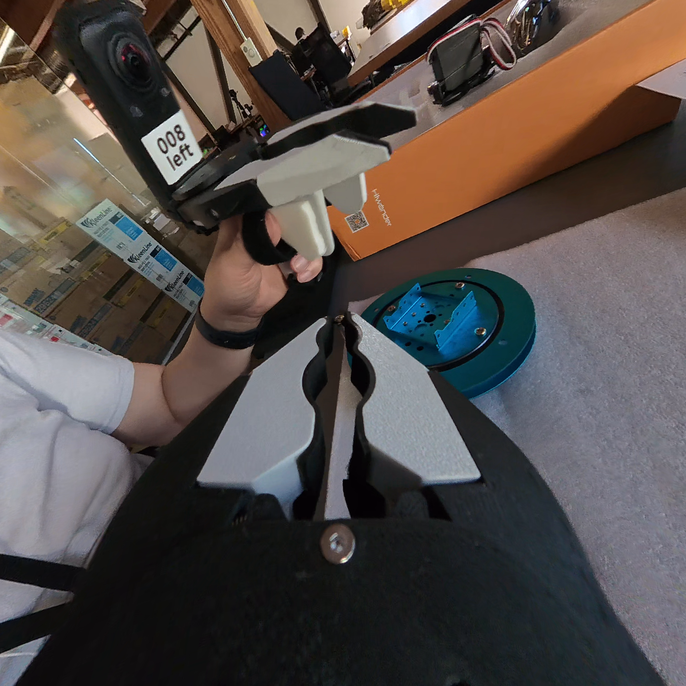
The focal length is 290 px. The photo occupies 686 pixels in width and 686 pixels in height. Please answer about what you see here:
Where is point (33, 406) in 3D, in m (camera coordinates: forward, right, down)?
(0.264, -0.284, 0.059)

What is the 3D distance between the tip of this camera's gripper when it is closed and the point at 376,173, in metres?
0.179

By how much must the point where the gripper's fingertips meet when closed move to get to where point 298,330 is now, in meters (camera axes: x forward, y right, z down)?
(0.131, -0.043, 0.001)

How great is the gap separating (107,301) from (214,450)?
2.686m

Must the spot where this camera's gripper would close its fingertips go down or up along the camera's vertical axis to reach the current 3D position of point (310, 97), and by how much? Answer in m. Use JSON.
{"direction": "up", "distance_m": 1.485}

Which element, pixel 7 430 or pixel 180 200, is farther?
pixel 7 430

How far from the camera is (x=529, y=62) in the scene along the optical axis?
10.18 inches

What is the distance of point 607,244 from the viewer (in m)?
0.186

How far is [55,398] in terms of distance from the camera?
0.281 metres

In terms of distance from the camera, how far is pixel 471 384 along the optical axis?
5.97 inches

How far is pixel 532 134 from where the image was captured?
0.765ft

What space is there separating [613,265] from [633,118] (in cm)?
14.8

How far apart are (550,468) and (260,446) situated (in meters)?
0.134

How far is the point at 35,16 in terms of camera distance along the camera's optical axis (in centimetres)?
289.1

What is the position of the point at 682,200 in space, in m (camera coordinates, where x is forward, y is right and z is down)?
(0.177, 0.209, -0.087)

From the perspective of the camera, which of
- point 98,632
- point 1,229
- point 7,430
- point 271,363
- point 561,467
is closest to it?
point 98,632

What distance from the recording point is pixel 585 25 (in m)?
0.240

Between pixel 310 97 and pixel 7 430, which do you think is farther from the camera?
pixel 310 97

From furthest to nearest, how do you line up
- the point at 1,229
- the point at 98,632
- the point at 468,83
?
the point at 1,229, the point at 468,83, the point at 98,632

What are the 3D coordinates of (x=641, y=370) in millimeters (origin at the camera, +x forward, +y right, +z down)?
(137, 142, 13)

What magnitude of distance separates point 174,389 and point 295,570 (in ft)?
1.108

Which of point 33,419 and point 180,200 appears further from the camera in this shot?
point 33,419

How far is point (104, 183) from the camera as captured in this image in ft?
7.664

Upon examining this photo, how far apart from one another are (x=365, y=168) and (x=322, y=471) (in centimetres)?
17.3

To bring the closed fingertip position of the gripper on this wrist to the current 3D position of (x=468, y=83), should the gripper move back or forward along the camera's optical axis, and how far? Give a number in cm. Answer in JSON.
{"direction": "forward", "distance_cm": 12.5}

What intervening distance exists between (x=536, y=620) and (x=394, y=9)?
333.6 cm

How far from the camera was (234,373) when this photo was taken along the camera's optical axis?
0.308 metres
